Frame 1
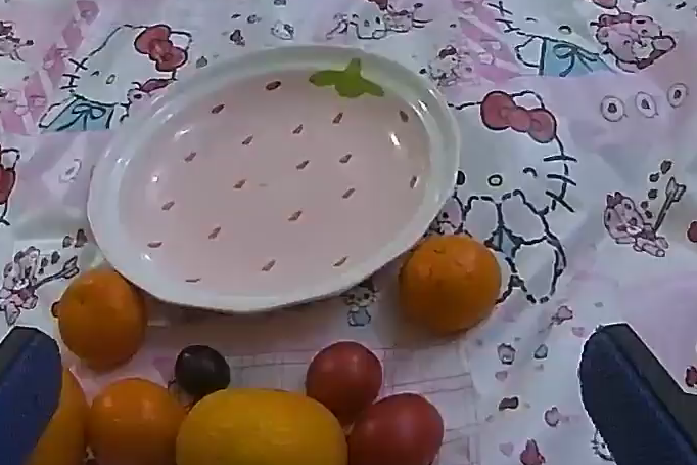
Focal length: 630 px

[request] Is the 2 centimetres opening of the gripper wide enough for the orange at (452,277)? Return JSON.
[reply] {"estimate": false}
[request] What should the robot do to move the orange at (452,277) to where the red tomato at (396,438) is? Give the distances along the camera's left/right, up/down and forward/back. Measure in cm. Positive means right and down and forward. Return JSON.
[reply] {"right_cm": -2.7, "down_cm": 5.1, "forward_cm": -4.4}
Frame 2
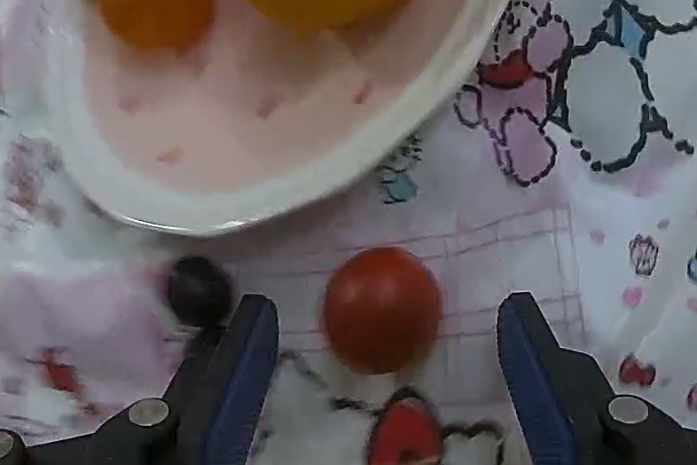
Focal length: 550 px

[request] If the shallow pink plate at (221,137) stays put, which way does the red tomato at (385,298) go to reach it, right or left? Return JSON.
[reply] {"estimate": "left"}
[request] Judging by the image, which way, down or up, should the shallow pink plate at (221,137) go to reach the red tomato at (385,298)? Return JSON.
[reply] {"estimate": "down"}
